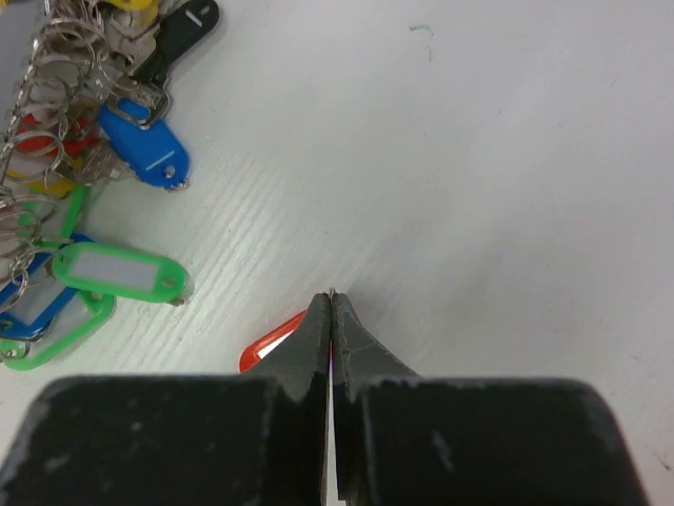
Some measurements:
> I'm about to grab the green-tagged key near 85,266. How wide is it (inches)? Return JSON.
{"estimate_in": 0.8}
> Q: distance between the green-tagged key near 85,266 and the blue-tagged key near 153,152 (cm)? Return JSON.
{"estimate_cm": 5.3}
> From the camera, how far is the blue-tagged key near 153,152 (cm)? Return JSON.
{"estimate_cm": 17.1}
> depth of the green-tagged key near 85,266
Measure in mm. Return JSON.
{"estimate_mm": 158}
